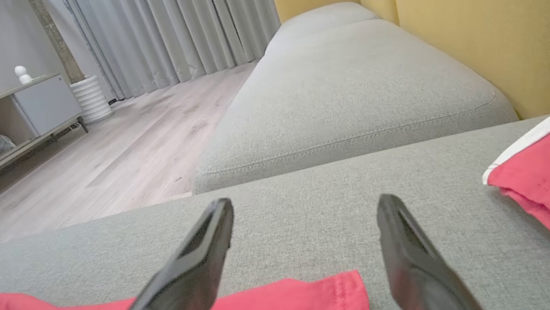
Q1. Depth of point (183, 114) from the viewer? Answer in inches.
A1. About 101 in.

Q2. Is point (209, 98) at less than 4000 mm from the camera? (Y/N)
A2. Y.

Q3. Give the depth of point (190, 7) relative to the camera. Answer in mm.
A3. About 3595 mm.

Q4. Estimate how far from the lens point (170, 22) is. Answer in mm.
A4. About 3669 mm.

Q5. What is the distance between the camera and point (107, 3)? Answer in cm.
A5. About 364 cm.

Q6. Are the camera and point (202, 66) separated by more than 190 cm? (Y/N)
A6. Y.

